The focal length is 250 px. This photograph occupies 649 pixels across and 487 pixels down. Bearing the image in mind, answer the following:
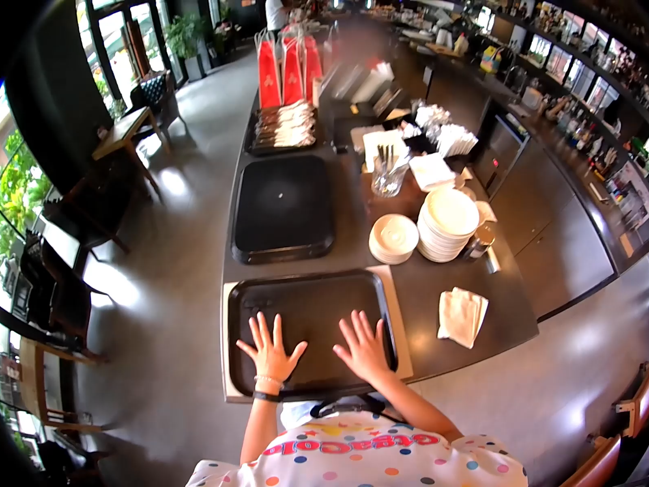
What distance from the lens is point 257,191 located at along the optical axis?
745 millimetres

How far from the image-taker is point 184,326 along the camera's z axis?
4.755 feet

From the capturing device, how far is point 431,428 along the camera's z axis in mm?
336

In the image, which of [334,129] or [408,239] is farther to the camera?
[334,129]

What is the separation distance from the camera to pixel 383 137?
2.380ft

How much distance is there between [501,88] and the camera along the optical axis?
4.964 feet

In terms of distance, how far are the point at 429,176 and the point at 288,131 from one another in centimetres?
61.5

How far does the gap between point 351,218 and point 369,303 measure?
252mm

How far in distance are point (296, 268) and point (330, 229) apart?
0.477ft

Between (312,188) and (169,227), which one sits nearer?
(312,188)

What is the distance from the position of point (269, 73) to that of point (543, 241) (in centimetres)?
186.0

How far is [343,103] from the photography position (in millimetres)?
868

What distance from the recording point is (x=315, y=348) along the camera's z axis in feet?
1.788

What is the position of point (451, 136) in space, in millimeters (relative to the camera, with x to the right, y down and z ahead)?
(368, -323, 618)

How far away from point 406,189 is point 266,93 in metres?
0.892

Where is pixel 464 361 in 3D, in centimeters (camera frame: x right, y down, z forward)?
(34.6, 29.5, 49.7)

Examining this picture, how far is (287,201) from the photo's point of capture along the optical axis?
722mm

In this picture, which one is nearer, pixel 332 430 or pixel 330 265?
pixel 332 430

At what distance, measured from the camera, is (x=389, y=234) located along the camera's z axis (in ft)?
2.066

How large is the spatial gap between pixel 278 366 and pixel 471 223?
565 mm

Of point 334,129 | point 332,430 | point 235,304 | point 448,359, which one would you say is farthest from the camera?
point 334,129

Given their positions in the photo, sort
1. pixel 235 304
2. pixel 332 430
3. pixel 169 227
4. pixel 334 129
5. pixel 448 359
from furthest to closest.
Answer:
pixel 169 227, pixel 334 129, pixel 235 304, pixel 448 359, pixel 332 430

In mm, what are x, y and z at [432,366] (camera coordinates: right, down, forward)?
(253, 294, 500)
